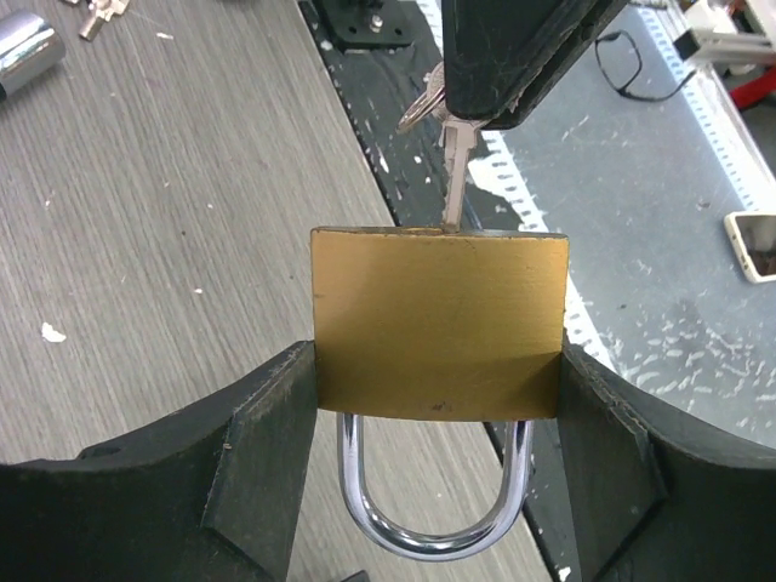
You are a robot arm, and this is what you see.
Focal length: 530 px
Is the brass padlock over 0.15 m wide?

No.

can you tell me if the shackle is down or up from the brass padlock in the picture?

down

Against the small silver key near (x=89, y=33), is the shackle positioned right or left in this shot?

right

